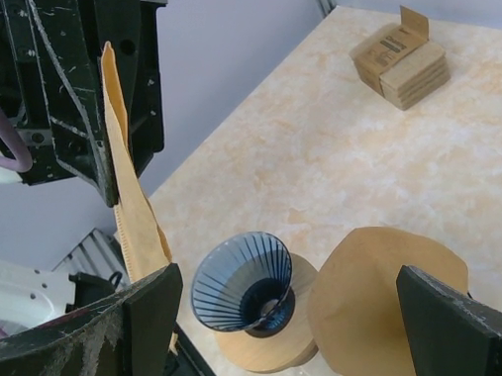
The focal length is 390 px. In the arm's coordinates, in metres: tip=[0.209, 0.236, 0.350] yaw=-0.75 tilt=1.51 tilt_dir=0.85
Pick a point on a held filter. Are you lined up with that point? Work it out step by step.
Held filter: at (130, 204)
Spot straight below the gripper: (365, 360)
Error right in the image ≈ -0.065 m
Error up in the image ≈ 0.035 m
Image right, in the arm's axes = (cos(yaw), sin(yaw)) = (cos(-0.75), sin(-0.75)) = (0.732, -0.682)
Image up, in the arm's axes = (-sin(yaw), cos(yaw)) = (0.682, 0.732)
Move = error right * image right + error up * image up = -0.065 * (0.732, -0.682) + 0.035 * (0.682, 0.732) = (-0.024, 0.070) m
New position = tip + move = (0.209, 0.236) + (-0.024, 0.070) = (0.185, 0.306) m
Distance to move = sqrt((-0.024)^2 + 0.070^2) = 0.074 m
Lined up (within 0.02 m)? 0.074 >= 0.02, so no
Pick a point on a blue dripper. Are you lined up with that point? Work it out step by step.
Blue dripper: at (245, 283)
Spot straight below the gripper: (365, 360)
Error right in the image ≈ -0.126 m
Error up in the image ≈ 0.106 m
Image right, in the arm's axes = (cos(yaw), sin(yaw)) = (cos(-0.75), sin(-0.75)) = (0.732, -0.682)
Image up, in the arm's axes = (-sin(yaw), cos(yaw)) = (0.682, 0.732)
Move = error right * image right + error up * image up = -0.126 * (0.732, -0.682) + 0.106 * (0.682, 0.732) = (-0.020, 0.164) m
New position = tip + move = (0.209, 0.236) + (-0.020, 0.164) = (0.189, 0.400) m
Distance to move = sqrt((-0.020)^2 + 0.164^2) = 0.165 m
Lined up (within 0.02 m)? 0.165 >= 0.02, so no
